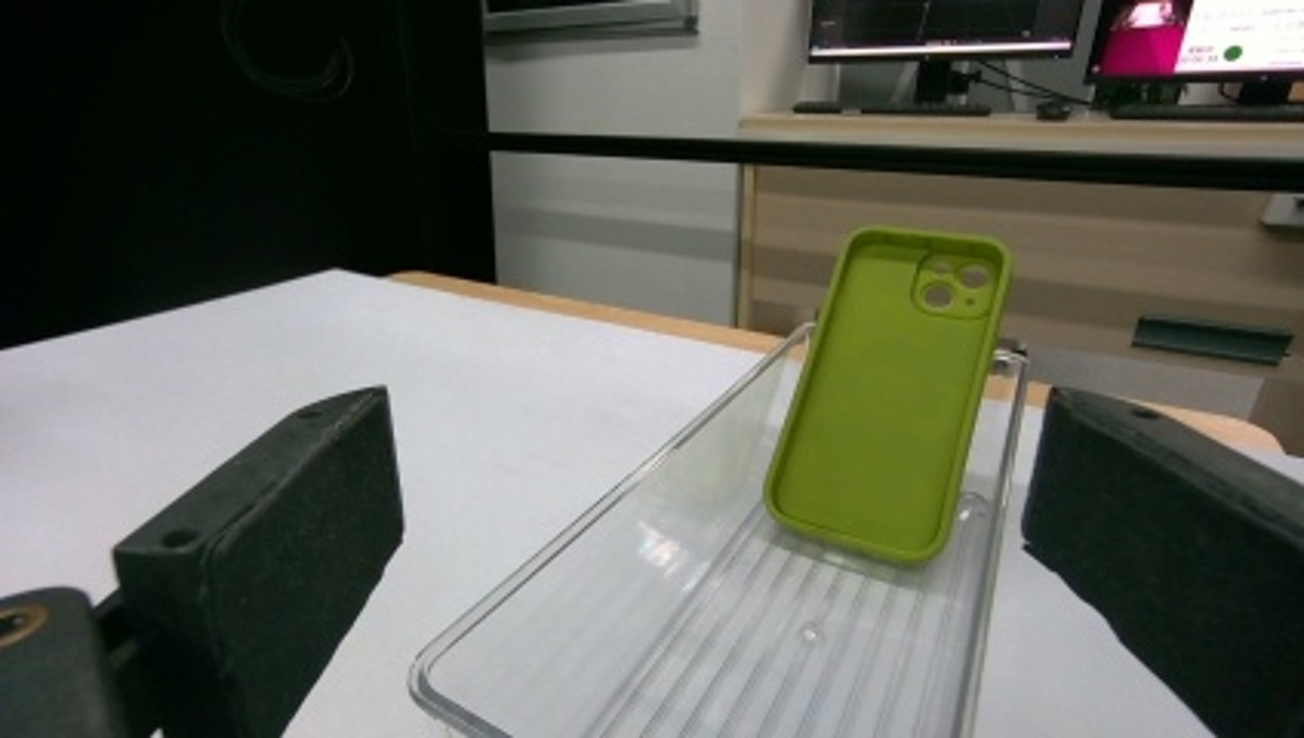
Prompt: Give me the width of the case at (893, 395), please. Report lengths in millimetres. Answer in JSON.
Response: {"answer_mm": 74}

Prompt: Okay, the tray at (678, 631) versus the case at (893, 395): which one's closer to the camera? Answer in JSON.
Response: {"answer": "tray"}

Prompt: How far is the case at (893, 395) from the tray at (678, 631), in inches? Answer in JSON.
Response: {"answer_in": 5.5}

